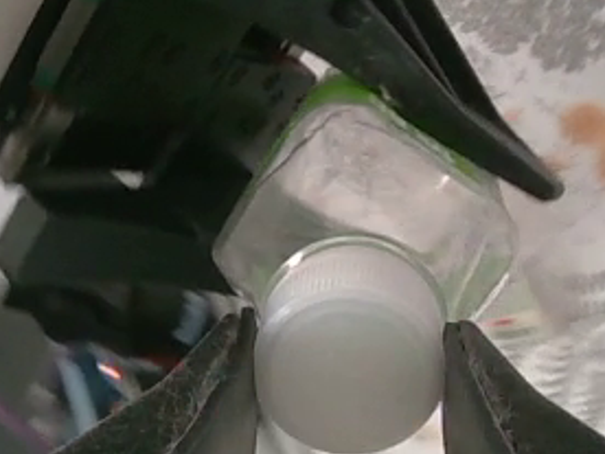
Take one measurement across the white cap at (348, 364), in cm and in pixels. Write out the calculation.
True span ≈ 3.7 cm
Opposite edges: (344, 453), (355, 236)
Span in the image = √((355 - 344)² + (453 - 236)²) = 217 px
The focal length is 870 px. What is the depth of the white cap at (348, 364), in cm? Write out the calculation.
Distance from the camera = focal length × true span / span in the image = 870 × 3.7 / 217 = 14.8 cm
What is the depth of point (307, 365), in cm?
13.8
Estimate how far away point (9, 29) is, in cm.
19.4
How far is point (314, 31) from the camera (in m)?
0.198
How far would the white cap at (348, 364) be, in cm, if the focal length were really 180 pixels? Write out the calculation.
Distance from the camera = focal length × true span / span in the image = 180 × 3.7 / 217 = 3.1 cm
